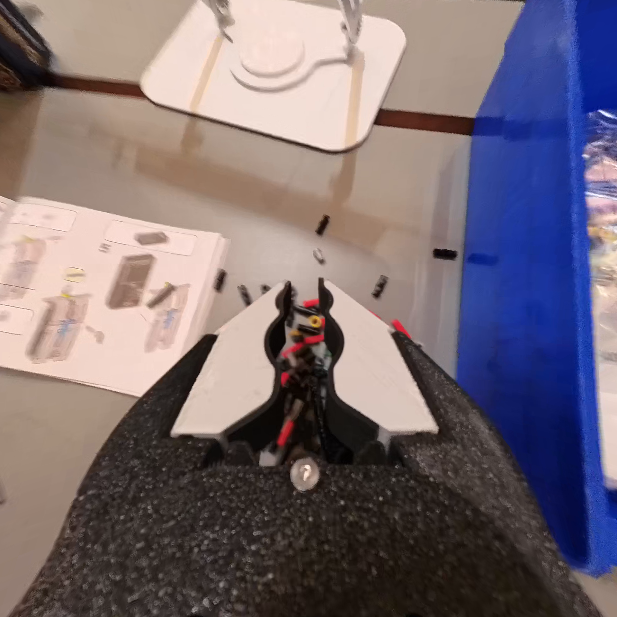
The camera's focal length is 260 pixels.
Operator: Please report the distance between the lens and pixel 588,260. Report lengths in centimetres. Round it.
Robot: 8 cm
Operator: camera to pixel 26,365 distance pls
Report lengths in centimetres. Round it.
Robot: 18 cm
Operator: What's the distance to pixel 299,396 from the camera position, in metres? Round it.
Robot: 0.17 m
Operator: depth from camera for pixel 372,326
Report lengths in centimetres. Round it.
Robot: 10 cm
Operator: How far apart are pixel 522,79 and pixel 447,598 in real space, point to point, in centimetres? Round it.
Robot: 22 cm
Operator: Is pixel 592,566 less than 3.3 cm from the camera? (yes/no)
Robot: No
